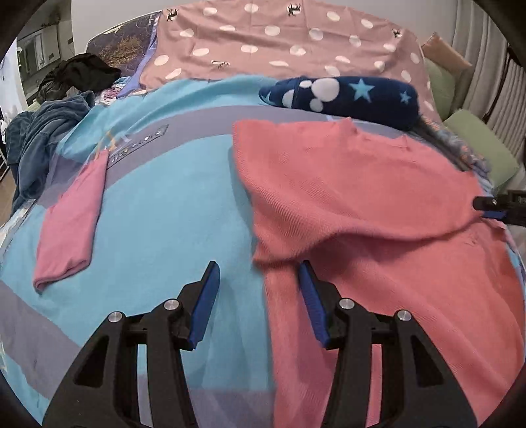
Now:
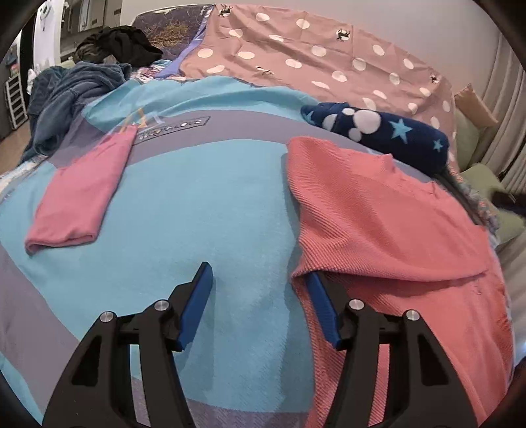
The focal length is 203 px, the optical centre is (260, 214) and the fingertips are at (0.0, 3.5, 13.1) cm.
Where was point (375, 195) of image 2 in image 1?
[336, 162]
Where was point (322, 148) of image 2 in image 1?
[266, 128]
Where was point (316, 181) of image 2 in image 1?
[264, 163]
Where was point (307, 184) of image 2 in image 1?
[255, 168]
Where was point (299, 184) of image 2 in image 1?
[247, 169]
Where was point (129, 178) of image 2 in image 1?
[108, 200]
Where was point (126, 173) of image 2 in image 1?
[105, 197]
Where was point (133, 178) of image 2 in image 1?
[112, 200]
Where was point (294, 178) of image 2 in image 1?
[241, 165]
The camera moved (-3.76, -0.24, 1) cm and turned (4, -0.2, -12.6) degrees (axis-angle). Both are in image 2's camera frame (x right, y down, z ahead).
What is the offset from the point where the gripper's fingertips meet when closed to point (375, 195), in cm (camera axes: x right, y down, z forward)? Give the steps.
Match in image 1: (336, 162)
Lens distortion: too large to triangulate
Depth ≈ 17.9 cm
Right of the camera ≈ 11.5 cm
Down from the camera ≈ -1.9 cm
Offset = (right, down, depth) - fingertips = (11.5, -1.9, 17.9) - (0.0, 3.5, 13.1) = (11.5, -5.4, 4.8) cm
Between the fingers? no
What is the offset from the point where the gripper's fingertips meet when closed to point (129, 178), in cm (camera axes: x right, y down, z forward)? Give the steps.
Match in image 1: (108, 200)
Lens distortion: too large to triangulate
Depth ≈ 24.0 cm
Right of the camera ≈ -18.6 cm
Down from the camera ≈ -5.1 cm
Offset = (right, down, depth) - fingertips = (-18.6, -5.1, 24.0) - (0.0, 3.5, 13.1) = (-18.6, -8.6, 10.9) cm
Between the fingers? no
